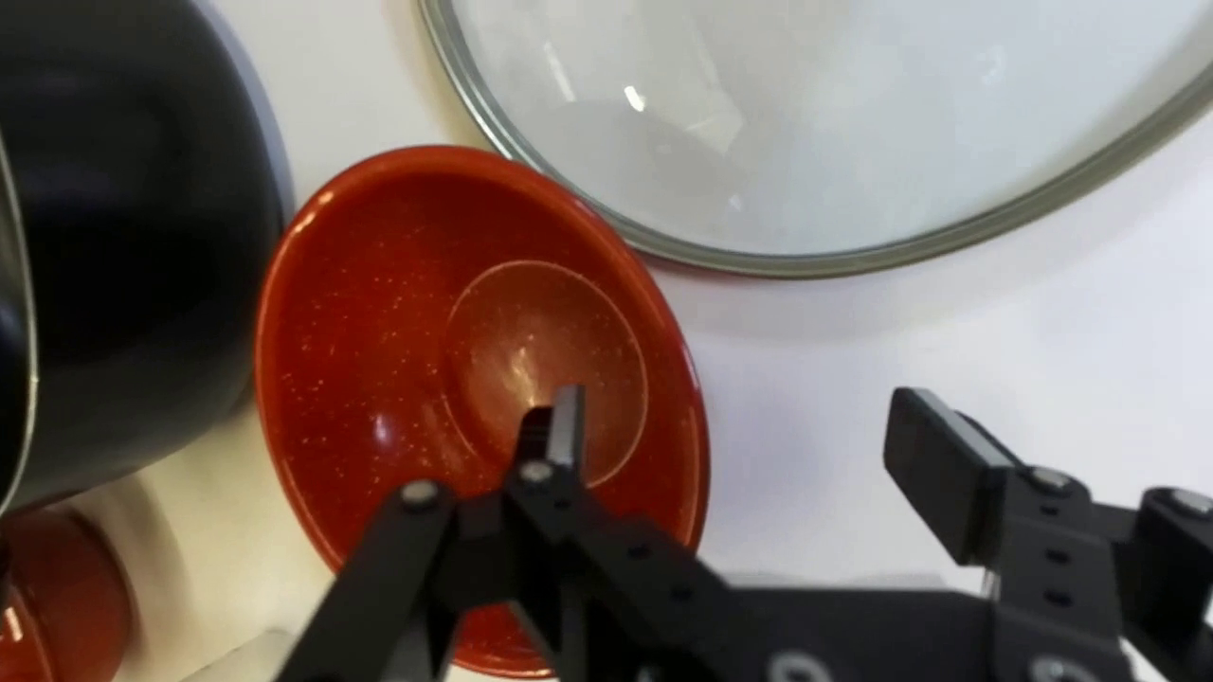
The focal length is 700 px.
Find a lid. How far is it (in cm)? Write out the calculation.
Position in the image: (798, 138)
Endpoints: (489, 138), (1166, 138)
Span in pixels = 1166 − 489 = 677 px
True span ≈ 18.5 cm
Depth = focal length × true span ÷ span in pixels = 700 × 18.5 ÷ 677 = 19.1 cm
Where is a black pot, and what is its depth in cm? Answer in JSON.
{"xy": [140, 197], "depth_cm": 22.6}
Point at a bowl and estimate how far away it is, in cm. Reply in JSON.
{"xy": [461, 296], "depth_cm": 23.7}
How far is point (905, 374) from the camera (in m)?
0.199
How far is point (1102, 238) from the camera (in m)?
0.172
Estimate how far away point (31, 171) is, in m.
0.197
